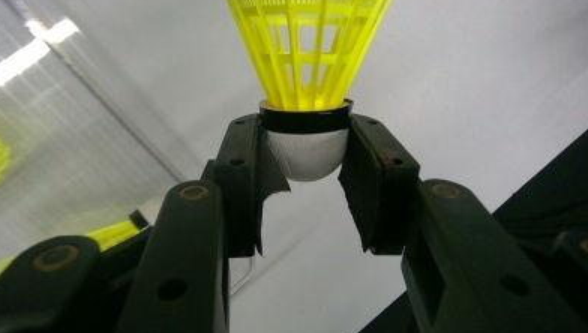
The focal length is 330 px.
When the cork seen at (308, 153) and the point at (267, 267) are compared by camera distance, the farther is the point at (267, 267).
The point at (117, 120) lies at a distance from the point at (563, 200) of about 413 millimetres.
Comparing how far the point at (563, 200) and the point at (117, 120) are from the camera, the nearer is the point at (117, 120).
